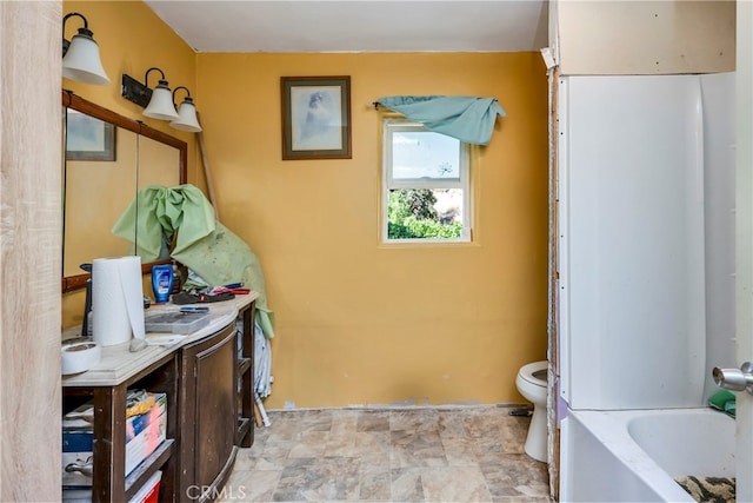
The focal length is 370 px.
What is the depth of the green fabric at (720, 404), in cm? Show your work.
Endpoints: (727, 390), (727, 415)
Real size ≈ 9.9 cm
Size in pixels = 415 - 390 = 25 px
Depth = focal length × real size / size in pixels = 370 × 9.9 / 25 = 146.5 cm
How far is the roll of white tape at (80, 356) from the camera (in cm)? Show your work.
Endpoints: (61, 358), (100, 358)
Real size ≈ 10.2 cm
Size in pixels = 100 - 61 = 39 px
Depth = focal length × real size / size in pixels = 370 × 10.2 / 39 = 96.8 cm
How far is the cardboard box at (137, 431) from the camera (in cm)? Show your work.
Endpoints: (62, 439), (166, 439)
Real size ≈ 30.4 cm
Size in pixels = 166 - 62 = 104 px
Depth = focal length × real size / size in pixels = 370 × 30.4 / 104 = 108.2 cm
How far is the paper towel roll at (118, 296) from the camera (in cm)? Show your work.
Endpoints: (114, 257), (118, 345)
Real size ≈ 27.0 cm
Size in pixels = √((118 - 114)² + (345 - 257)²) = 88 px
Depth = focal length × real size / size in pixels = 370 × 27.0 / 88 = 113.5 cm
